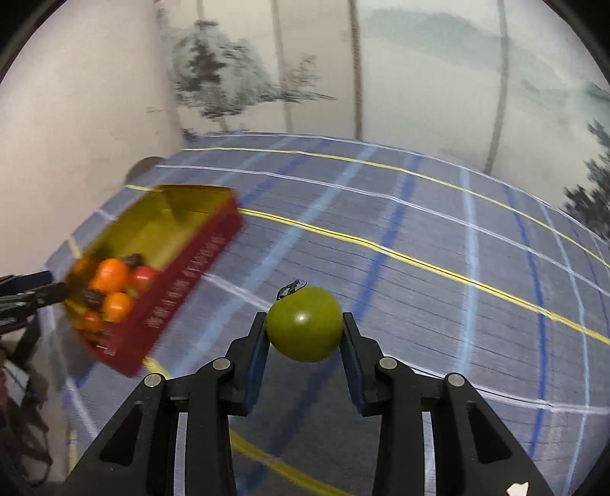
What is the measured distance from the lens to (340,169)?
1.262ft

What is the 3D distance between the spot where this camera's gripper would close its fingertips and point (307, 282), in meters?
0.094

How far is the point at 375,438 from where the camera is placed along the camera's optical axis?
12.0cm

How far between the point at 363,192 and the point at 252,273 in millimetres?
201

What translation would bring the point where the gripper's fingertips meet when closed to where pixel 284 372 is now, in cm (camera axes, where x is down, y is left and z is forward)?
(5.0, 1.5, 3.3)

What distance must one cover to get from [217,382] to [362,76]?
88.9cm

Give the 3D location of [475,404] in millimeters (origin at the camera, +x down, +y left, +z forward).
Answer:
(47, -56, 49)

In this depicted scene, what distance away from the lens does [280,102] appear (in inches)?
40.10

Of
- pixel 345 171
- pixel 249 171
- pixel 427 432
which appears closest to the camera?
pixel 427 432

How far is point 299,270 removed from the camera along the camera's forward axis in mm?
234

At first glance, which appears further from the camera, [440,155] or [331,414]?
[440,155]

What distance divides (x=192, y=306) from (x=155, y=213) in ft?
0.725

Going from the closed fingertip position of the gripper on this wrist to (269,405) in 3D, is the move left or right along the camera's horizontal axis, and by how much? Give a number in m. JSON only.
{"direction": "left", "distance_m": 0.025}

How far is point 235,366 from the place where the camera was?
0.077 meters

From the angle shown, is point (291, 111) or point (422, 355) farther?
point (291, 111)

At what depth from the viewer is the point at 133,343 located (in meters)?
0.160

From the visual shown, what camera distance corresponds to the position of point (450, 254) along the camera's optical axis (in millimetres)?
228

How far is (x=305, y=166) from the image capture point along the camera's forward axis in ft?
1.337

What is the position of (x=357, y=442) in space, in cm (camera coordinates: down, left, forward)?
(12.5, -3.8, 12.0)

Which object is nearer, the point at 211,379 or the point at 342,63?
the point at 211,379

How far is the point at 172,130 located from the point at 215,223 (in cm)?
182.8

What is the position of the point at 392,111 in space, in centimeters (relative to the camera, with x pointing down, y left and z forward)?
(-50.8, -31.2, 65.0)

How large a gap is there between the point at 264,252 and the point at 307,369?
13.8cm

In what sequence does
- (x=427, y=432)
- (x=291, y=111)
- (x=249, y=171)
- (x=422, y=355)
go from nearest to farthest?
(x=427, y=432) → (x=422, y=355) → (x=249, y=171) → (x=291, y=111)

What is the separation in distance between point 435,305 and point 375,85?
769 millimetres

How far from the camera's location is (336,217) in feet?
0.944

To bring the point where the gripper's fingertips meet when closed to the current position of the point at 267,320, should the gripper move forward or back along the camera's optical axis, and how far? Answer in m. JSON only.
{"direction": "back", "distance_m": 0.022}
